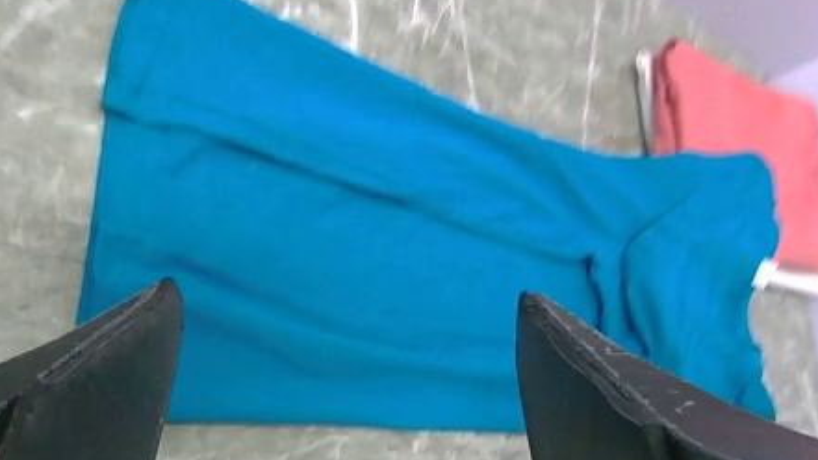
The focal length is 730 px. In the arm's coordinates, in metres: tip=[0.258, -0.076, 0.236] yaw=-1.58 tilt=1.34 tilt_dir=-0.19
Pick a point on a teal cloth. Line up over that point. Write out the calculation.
Teal cloth: at (351, 227)
Going straight down, the gripper lands at: (47, 415)
Error right in the image ≈ 0.154 m
Error up in the image ≈ 0.125 m
Image right, in the arm's axes = (cos(yaw), sin(yaw)) = (cos(-1.58), sin(-1.58)) = (-0.009, -1.000)
Image up, in the arm's axes = (-sin(yaw), cos(yaw)) = (1.000, -0.009)
Move = error right × image right + error up × image up = 0.154 × (-0.009, -1.000) + 0.125 × (1.000, -0.009) = (0.124, -0.155) m
Target = tip + move = (0.258, -0.076) + (0.124, -0.155) = (0.382, -0.231) m
Distance to move = √(0.124² + (-0.155)²) = 0.198 m
Lined up already (within 0.02 m)? 0.198 ≥ 0.02, so no
